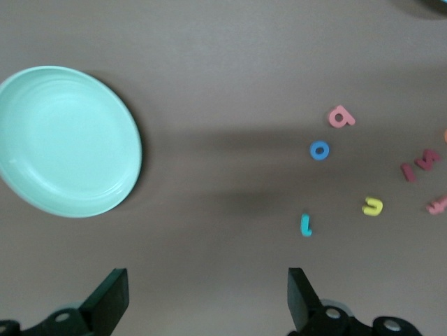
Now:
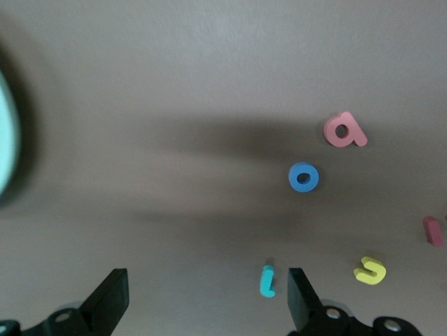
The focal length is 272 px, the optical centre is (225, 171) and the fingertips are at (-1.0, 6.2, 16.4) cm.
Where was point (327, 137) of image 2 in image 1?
[330, 123]
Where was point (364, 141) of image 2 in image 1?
[353, 121]
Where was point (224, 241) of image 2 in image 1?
[273, 201]
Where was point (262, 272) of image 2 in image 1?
[301, 219]
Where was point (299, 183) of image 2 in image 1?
[317, 154]
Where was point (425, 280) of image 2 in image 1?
[409, 206]
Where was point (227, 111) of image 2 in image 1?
[266, 117]
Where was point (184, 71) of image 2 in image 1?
[237, 97]
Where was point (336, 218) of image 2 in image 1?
[344, 173]
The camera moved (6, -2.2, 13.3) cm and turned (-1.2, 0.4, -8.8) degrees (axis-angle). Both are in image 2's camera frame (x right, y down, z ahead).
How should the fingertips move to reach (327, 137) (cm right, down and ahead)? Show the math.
Same point in image 1: (330, 123)
Lens distortion: small
Without the rotation = (330, 123) rotated by (1.2, -0.4, 8.8) degrees = (335, 134)
Shift in x = 335 - 327 = 8 px, too small to triangulate
Depth by eye ≈ 21.6 cm
Right of the camera = (x - centre x) · depth / focal length = (327 - 225) · 21.6 / 272 = 8.1 cm
Down from the camera = (y - centre y) · depth / focal length = (137 - 171) · 21.6 / 272 = -2.7 cm
From the fingertips = (right, down, depth) - fingertips = (8.1, -2.7, 21.6) - (-1.0, 6.2, 16.4) = (9.1, -8.9, 5.2) cm
Would the fingertips close on that exact spot? no
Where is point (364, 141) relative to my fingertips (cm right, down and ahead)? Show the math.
Same point in image 1: (353, 121)
Lens distortion: small
Without the rotation = (353, 121) rotated by (1.2, -0.4, 8.8) degrees = (358, 135)
Shift in x = 358 - 364 = -6 px, too small to triangulate
Depth by eye ≈ 21.5 cm
Right of the camera = (x - centre x) · depth / focal length = (364 - 225) · 21.5 / 272 = 11.0 cm
Down from the camera = (y - centre y) · depth / focal length = (141 - 171) · 21.5 / 272 = -2.4 cm
From the fingertips = (right, down, depth) - fingertips = (11.0, -2.4, 21.5) - (-1.0, 6.2, 16.4) = (12.0, -8.6, 5.1) cm
Would the fingertips close on that exact spot? no
